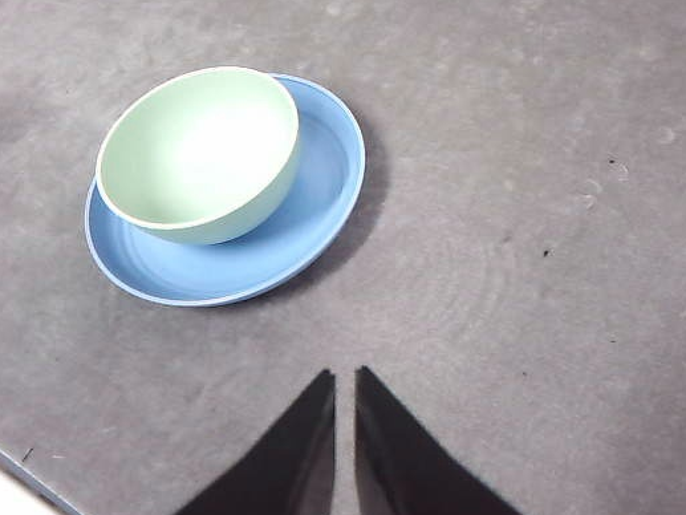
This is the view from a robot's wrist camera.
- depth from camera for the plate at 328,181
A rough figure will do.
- approx. 42 cm
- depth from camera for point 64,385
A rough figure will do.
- approx. 38 cm
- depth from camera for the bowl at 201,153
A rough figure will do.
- approx. 44 cm
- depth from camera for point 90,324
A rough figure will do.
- approx. 40 cm
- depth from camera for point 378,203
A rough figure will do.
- approx. 40 cm
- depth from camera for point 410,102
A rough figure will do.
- approx. 45 cm
